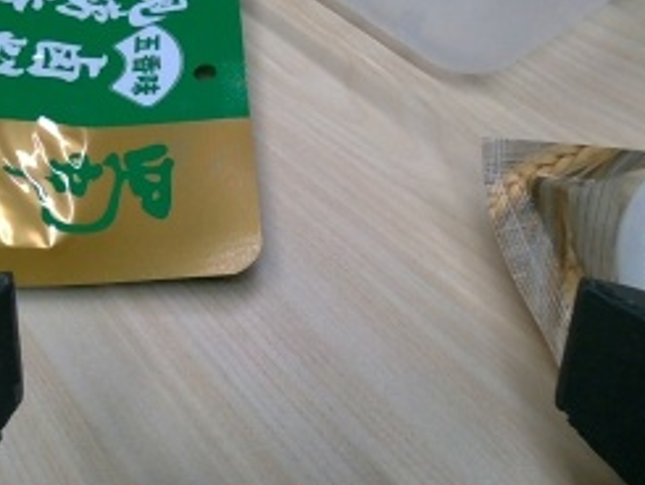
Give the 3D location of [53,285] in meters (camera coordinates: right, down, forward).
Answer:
(-0.072, 0.012, 0.145)

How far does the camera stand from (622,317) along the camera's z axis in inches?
3.31

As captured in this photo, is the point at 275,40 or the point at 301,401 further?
the point at 275,40

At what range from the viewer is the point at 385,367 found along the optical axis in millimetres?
148

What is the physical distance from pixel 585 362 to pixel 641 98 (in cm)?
17.5

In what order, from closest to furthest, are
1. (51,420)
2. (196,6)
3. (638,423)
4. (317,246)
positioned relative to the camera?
1. (638,423)
2. (51,420)
3. (317,246)
4. (196,6)

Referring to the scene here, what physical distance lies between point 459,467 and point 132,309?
0.088 meters

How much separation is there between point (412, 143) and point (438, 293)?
0.058m

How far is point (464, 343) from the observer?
0.512ft

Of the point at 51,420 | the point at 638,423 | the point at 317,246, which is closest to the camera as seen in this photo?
the point at 638,423

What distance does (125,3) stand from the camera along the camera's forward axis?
8.08 inches

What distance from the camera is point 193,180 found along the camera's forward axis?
0.536ft

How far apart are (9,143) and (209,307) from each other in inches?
3.09

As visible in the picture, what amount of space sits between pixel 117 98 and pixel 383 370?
4.60 inches

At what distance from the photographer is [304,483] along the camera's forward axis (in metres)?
0.128

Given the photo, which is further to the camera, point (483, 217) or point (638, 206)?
point (483, 217)

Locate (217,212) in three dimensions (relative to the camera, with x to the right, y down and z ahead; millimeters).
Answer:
(-30, -9, 159)

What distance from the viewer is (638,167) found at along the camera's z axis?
156 mm

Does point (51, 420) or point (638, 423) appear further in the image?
point (51, 420)

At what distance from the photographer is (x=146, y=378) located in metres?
0.135

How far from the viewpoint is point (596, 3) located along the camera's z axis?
26.2 centimetres

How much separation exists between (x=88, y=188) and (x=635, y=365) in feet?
0.440

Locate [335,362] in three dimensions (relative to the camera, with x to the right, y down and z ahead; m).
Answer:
(0.003, 0.030, 0.147)
